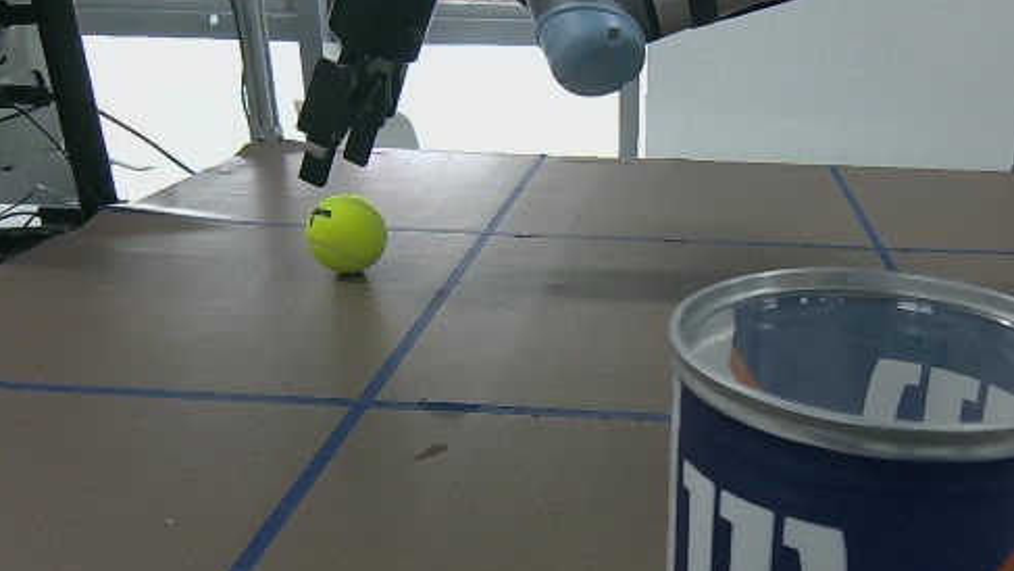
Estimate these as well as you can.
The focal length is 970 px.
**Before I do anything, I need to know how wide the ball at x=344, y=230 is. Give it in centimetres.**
6.5 centimetres

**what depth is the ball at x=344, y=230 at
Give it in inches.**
32.3 inches

